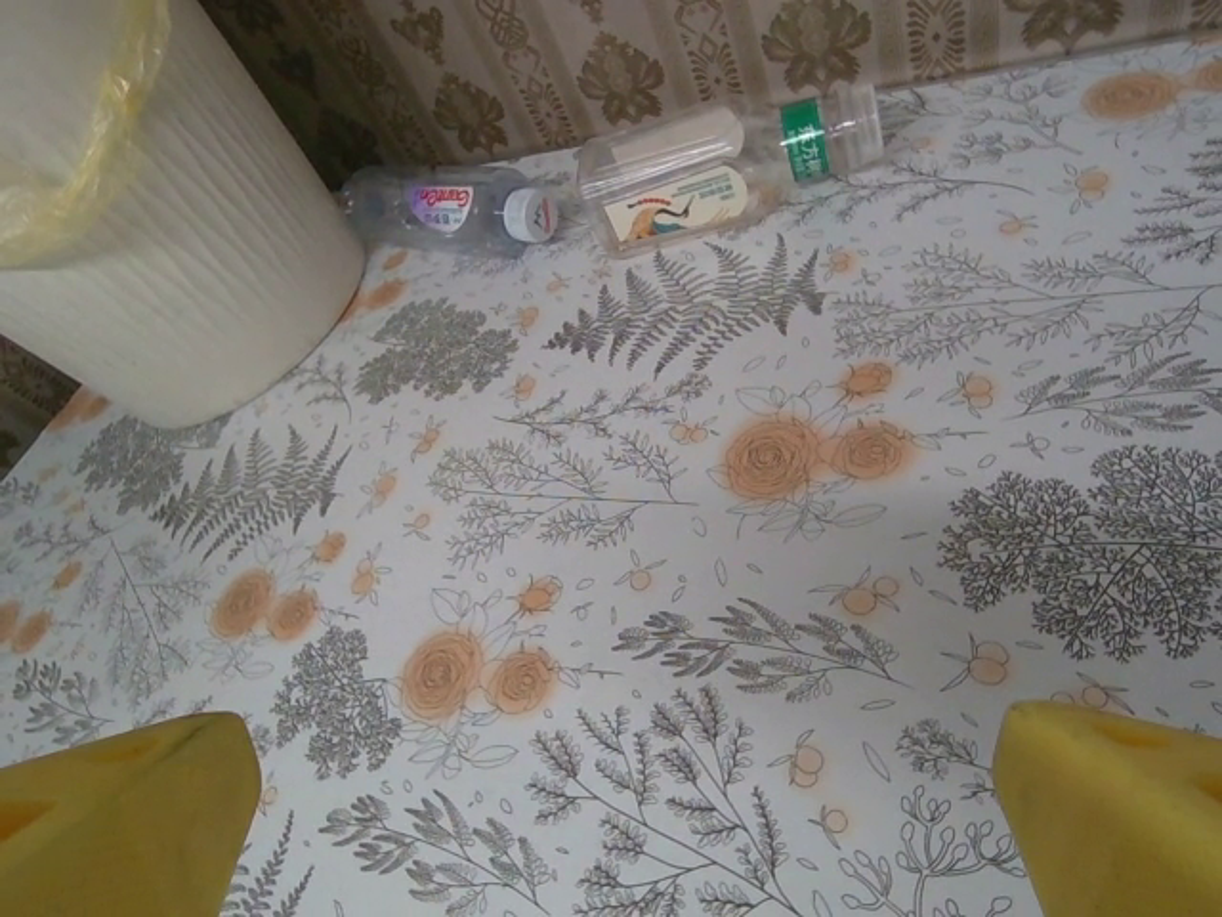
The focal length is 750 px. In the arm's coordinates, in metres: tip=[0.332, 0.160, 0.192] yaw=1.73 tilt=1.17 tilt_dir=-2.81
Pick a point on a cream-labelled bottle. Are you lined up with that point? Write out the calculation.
Cream-labelled bottle: pixel (711, 167)
Spot straight below the gripper: below the picture
Gap right in the picture ~ 0.008 m
Gap up in the picture ~ 0.342 m
Picture right, in the arm's axes = (cos(yaw), sin(yaw)) = (cos(1.73), sin(1.73)) = (-0.159, 0.987)
Picture up, in the arm's axes = (-sin(yaw), cos(yaw)) = (-0.987, -0.159)
Move = gap right * picture right + gap up * picture up = 0.008 * (-0.159, 0.987) + 0.342 * (-0.987, -0.159) = (-0.339, -0.046) m
Target = tip + move = (0.332, 0.160) + (-0.339, -0.046) = (-0.007, 0.114) m
Distance to move = sqrt((-0.339)**2 + (-0.046)**2) = 0.342 m
Lined up (within 0.02 m)? 0.342 >= 0.02, so no
